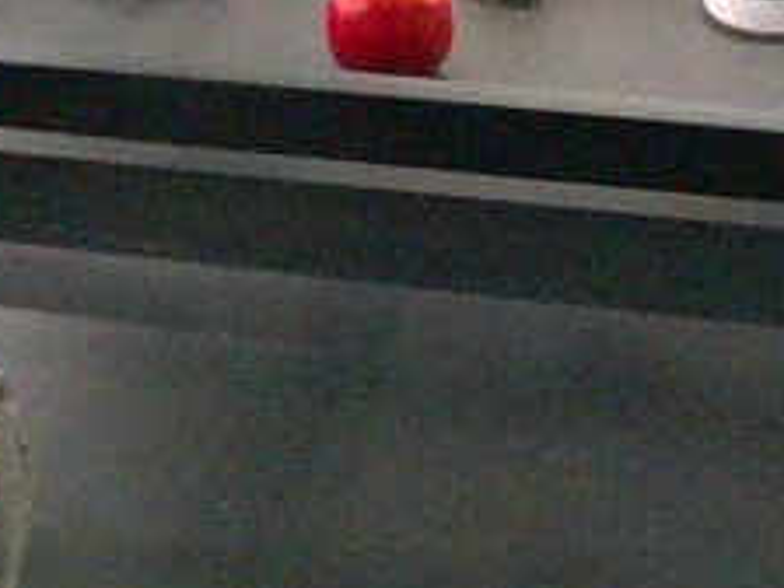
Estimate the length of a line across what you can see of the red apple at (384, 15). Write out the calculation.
True span ~ 9.0 cm
Edge pixels: (327, 15), (453, 15)
Apparent span = 453 - 327 = 126 px
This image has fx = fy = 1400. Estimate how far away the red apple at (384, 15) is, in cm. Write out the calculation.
Depth = focal length * true span / apparent span = 1400 * 9.0 / 126 = 100.0 cm
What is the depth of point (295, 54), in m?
1.051
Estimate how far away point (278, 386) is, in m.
0.747
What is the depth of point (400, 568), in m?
0.642
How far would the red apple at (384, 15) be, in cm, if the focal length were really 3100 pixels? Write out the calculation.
Depth = focal length * true span / apparent span = 3100 * 9.0 / 126 = 221.4 cm
